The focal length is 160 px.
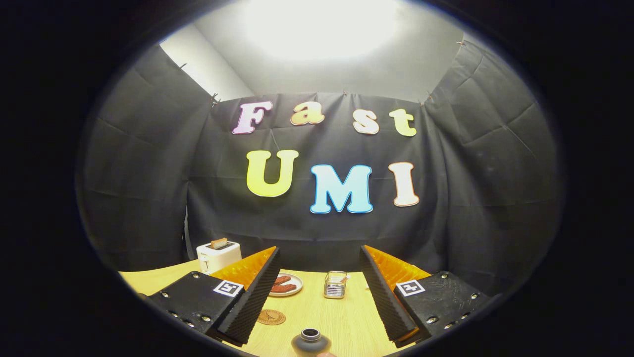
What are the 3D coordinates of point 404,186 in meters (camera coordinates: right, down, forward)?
(0.480, 0.007, 0.849)

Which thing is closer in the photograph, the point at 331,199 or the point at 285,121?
the point at 331,199

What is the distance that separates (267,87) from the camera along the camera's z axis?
236.8cm

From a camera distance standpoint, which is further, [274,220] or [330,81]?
[330,81]

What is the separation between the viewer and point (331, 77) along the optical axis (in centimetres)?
200.7

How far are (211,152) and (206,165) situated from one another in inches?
5.13

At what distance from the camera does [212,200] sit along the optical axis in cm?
95.1

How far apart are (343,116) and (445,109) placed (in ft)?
2.498

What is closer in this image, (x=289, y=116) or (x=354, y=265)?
(x=354, y=265)

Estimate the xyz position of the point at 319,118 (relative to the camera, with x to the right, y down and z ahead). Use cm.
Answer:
(-1.5, -52.1, 102.7)

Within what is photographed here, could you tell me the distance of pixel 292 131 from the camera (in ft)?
3.326

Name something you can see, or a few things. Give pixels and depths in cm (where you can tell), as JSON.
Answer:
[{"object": "wooden table", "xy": [342, 317]}, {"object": "white toaster", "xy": [218, 256], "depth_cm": 48.7}, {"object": "dark grey bottle", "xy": [310, 342]}, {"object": "round brown coaster", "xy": [271, 317]}, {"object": "small clear glass cup", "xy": [335, 284]}, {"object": "white plate", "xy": [286, 284], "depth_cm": 52.8}]

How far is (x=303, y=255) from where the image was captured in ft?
2.644

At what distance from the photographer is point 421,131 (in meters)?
0.936

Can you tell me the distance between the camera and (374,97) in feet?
3.443

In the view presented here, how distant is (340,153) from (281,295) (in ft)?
2.861

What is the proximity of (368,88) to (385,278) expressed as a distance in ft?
9.057

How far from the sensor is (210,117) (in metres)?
1.185
